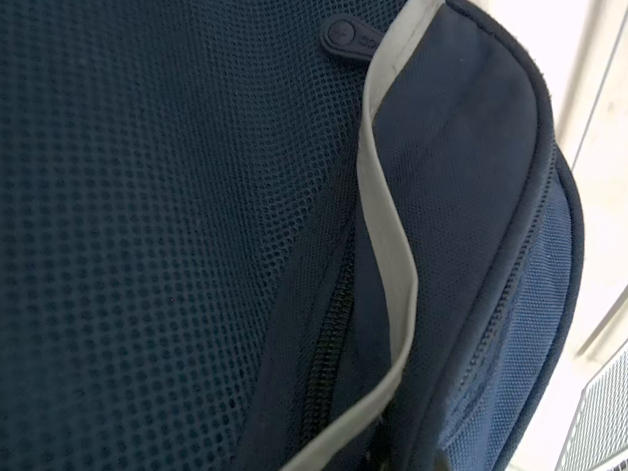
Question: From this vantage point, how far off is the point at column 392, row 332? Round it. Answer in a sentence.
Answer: From where the picture was taken, the point at column 392, row 332 is about 9 centimeters away.

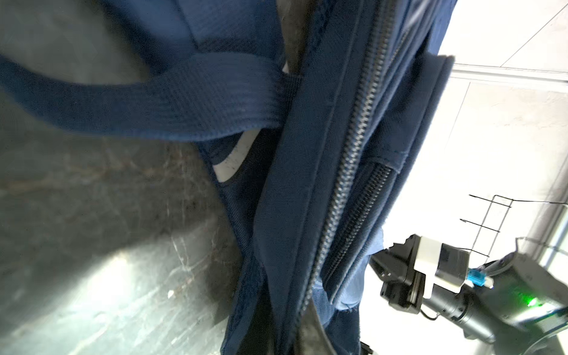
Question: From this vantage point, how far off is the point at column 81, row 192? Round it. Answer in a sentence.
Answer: From where the picture was taken, the point at column 81, row 192 is about 6 centimeters away.

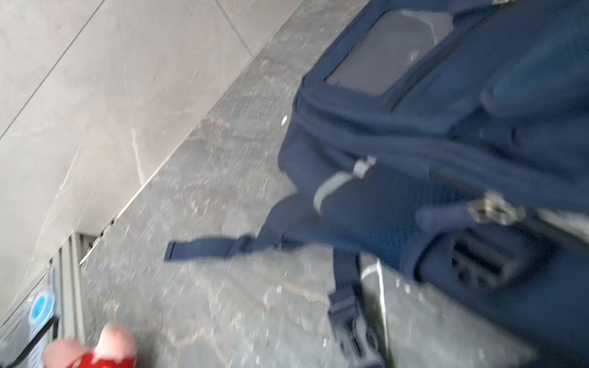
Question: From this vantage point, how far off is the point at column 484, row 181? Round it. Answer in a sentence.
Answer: From where the picture was taken, the point at column 484, row 181 is about 18 centimeters away.

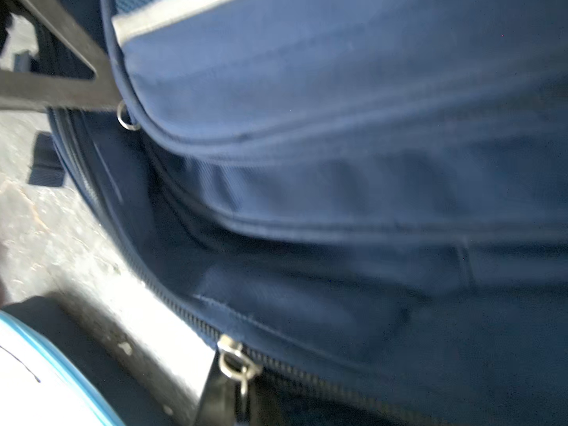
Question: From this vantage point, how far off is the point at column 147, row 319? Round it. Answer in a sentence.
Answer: From where the picture was taken, the point at column 147, row 319 is about 18 centimeters away.

